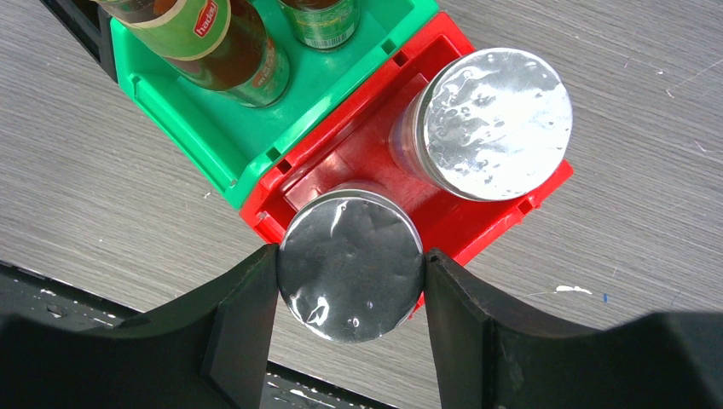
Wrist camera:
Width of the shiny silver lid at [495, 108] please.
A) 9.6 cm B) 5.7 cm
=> B
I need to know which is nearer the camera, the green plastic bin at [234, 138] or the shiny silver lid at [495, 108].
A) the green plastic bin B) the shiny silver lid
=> B
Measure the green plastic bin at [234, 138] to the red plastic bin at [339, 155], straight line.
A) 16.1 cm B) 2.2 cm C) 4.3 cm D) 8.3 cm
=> D
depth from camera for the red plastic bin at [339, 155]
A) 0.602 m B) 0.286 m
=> B
